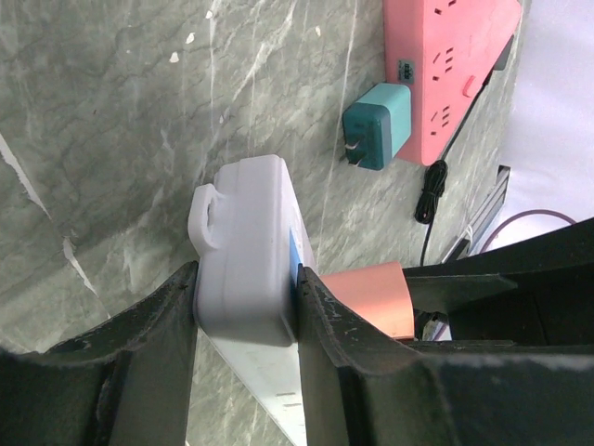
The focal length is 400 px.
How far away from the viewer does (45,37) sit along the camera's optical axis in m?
0.116

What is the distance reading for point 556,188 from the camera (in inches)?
26.71

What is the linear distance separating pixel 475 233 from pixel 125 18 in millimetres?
631

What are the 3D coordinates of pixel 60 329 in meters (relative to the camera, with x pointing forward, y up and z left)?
(0.148, -0.041, 0.092)

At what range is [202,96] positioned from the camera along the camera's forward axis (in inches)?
6.64

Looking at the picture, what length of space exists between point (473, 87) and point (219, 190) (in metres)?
0.243

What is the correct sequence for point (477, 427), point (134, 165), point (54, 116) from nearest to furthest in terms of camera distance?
point (477, 427) < point (54, 116) < point (134, 165)

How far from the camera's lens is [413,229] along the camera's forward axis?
1.399 feet

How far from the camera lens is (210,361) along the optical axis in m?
0.227

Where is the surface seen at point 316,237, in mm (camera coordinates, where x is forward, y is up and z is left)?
(278, -10, -12)

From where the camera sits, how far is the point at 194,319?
12.0cm

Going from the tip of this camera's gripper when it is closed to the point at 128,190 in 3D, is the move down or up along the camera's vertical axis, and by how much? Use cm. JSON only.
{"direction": "up", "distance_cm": 3.1}

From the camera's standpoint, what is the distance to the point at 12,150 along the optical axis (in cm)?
11.8

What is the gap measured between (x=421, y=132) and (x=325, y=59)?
0.101 metres

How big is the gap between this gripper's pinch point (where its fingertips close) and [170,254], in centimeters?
5.3

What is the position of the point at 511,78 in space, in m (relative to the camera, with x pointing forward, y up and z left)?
(0.554, 0.193, -0.285)

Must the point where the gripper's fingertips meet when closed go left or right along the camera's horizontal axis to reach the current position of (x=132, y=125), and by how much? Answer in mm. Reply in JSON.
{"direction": "left", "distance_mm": 45}

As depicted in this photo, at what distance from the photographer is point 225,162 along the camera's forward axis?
19.0 cm

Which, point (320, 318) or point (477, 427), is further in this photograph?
point (320, 318)

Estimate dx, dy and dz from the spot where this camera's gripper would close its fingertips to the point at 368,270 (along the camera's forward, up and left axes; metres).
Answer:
(0.037, -0.003, -0.049)

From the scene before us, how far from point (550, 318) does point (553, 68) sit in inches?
20.37

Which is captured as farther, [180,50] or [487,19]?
[487,19]

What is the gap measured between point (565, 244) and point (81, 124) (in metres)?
0.216

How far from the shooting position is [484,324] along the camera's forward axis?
229 mm

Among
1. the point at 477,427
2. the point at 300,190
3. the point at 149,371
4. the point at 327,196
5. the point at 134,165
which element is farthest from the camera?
the point at 327,196

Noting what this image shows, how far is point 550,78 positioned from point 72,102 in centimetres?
65.8
